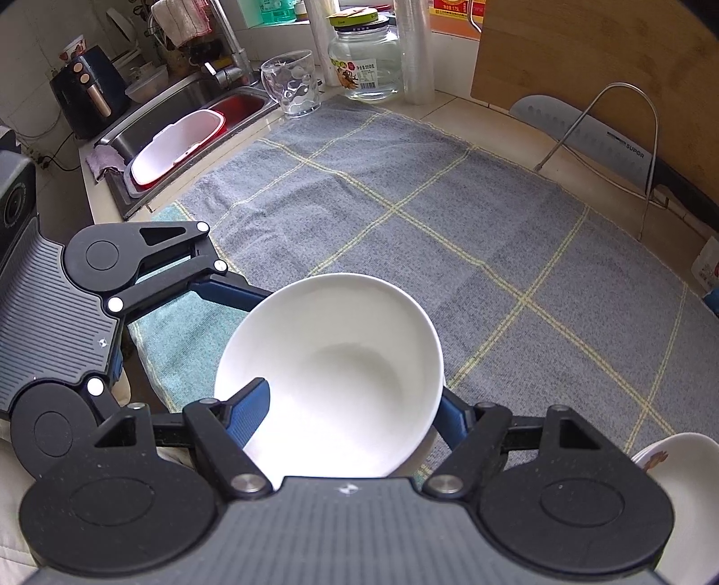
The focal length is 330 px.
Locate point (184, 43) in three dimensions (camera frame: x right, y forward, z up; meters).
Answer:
(-0.359, 0.511, 0.582)

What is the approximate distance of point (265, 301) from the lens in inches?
6.38

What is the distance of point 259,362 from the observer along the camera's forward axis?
158 mm

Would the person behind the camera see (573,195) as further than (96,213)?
No

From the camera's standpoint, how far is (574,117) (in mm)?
256

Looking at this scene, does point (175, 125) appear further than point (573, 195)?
Yes

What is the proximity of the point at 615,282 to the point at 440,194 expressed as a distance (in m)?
0.202

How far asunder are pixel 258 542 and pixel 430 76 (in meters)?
0.535

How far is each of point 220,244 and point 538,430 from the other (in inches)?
13.63

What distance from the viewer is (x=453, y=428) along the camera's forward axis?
4.10 inches

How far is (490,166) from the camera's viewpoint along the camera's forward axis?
0.343 metres

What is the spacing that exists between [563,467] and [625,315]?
271mm

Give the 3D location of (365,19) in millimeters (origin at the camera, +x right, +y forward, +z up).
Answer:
(25, 350, 407)

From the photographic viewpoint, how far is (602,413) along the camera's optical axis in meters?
0.197

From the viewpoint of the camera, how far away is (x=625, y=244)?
0.261 m

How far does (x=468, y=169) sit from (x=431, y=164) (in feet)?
0.140

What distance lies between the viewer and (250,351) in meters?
0.157

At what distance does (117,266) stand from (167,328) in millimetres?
188

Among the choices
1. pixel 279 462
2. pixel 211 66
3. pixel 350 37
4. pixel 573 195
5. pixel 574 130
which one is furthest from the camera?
pixel 211 66

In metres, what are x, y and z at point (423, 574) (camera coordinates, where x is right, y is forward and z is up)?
(0.011, 0.036, -0.038)

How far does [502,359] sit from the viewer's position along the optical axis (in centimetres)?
23.7

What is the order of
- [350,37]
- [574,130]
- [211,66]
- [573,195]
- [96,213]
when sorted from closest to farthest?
[574,130] < [573,195] < [350,37] < [96,213] < [211,66]

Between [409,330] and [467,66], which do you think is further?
[467,66]
